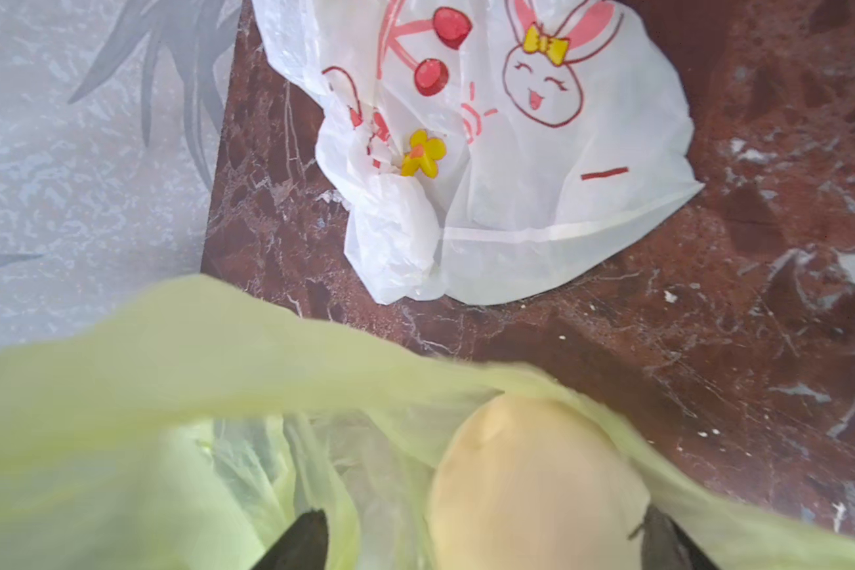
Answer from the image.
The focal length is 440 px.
To be level with the white rabbit-print bag near 479,88, the gripper must still advance 20.1 centimeters.
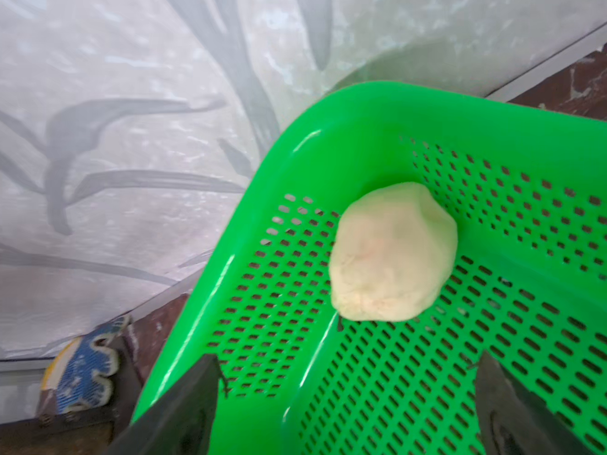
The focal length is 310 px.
To be level with the green basket near 580,144, the gripper must still advance 3.2 centimeters.
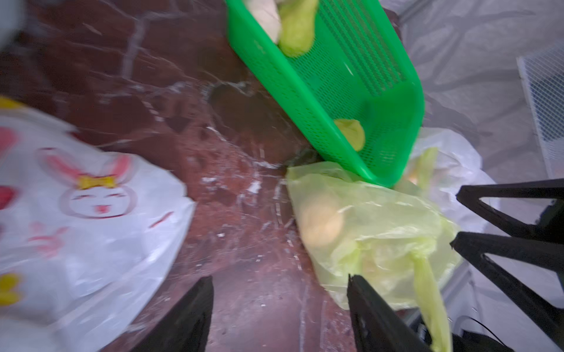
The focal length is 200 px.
To be level with the twist near 418,253, the gripper must still advance 13.1 centimeters.
